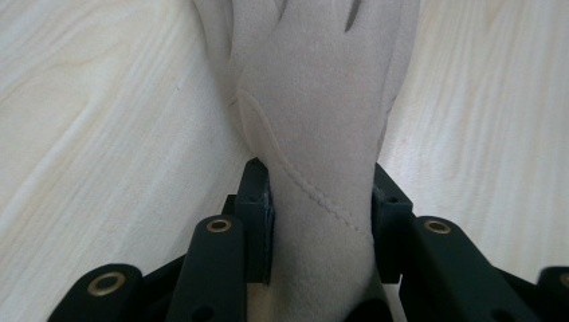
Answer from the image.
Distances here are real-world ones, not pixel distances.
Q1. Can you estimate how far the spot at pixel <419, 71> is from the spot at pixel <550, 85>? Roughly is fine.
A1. Looks like 8 centimeters.

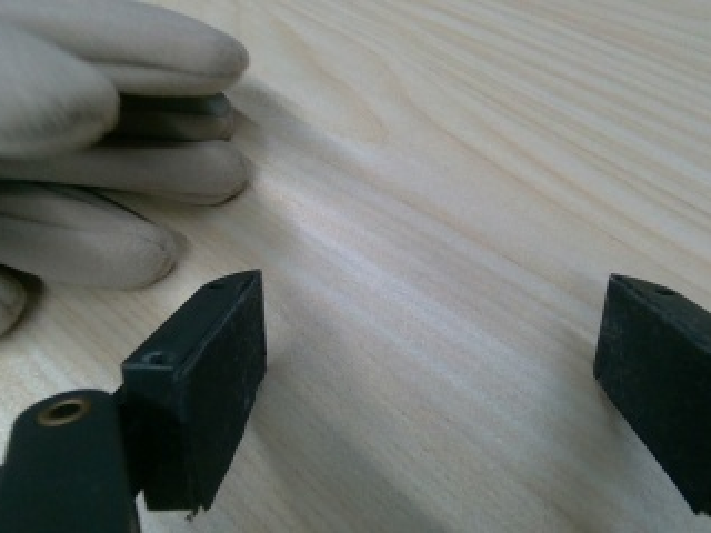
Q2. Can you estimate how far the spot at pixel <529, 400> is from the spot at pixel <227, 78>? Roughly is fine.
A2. Looks like 10 centimeters.

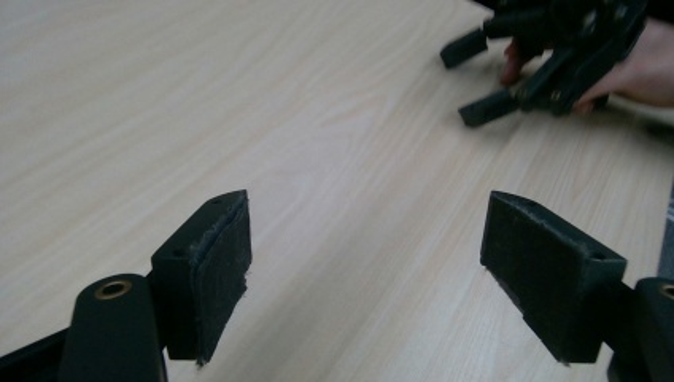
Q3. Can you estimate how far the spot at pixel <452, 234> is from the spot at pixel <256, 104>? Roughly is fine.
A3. Looks like 18 centimeters.

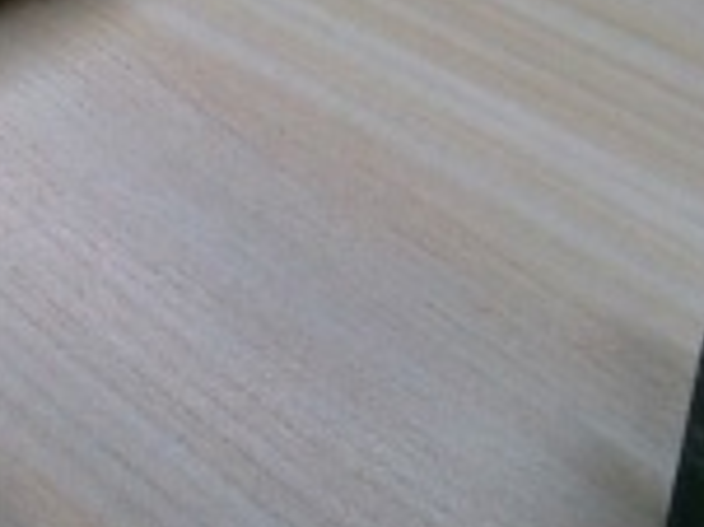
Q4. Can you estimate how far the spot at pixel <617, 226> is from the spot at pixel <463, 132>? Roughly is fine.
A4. Looks like 2 centimeters.

